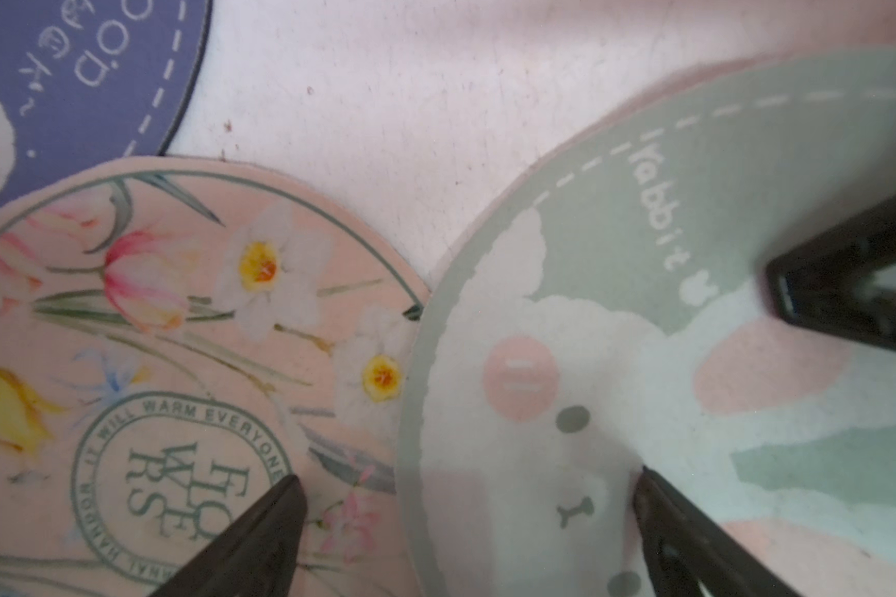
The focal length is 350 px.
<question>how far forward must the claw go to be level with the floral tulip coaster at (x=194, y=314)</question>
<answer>2.4 centimeters</answer>
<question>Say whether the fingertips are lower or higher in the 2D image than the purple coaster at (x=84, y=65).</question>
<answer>lower</answer>
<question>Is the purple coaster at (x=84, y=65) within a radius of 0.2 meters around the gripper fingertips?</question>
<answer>yes</answer>
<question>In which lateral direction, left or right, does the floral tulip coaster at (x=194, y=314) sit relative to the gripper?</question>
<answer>left</answer>
